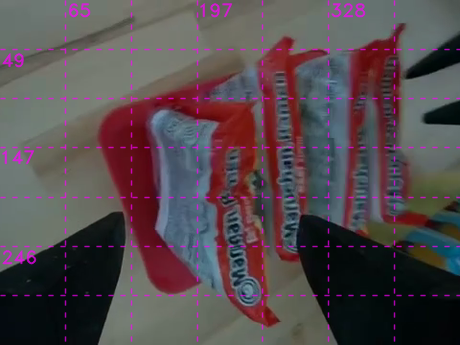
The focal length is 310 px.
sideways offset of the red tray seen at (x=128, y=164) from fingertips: left 2.2 inches
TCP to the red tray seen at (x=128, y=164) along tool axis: 5.2 inches
